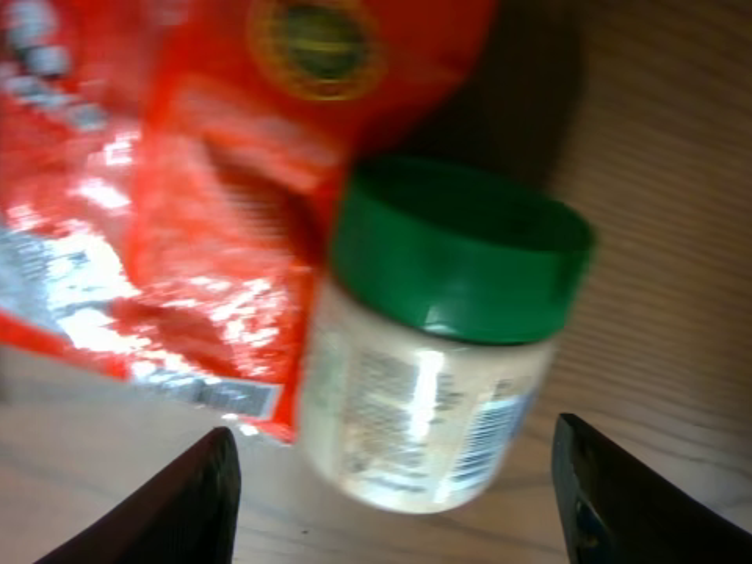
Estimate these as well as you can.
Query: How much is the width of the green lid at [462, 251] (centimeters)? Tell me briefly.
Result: 5.9 cm, roughly.
